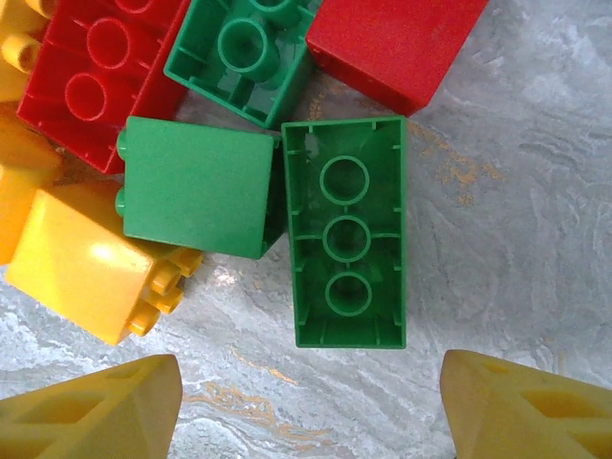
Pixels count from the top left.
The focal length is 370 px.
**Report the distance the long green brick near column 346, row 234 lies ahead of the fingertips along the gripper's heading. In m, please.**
About 0.030 m.

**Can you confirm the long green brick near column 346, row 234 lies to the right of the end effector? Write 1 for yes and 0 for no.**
1

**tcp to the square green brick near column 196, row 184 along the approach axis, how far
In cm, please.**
About 2.0 cm.

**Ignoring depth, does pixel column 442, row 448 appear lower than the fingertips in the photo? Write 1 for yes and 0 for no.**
1.

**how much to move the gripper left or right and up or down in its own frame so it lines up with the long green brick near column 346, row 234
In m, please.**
Right by 0.011 m and up by 0.024 m.

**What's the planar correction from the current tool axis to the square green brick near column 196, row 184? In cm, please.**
Left by 2.9 cm and up by 4.2 cm.

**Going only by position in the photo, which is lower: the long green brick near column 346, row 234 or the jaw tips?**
The jaw tips.

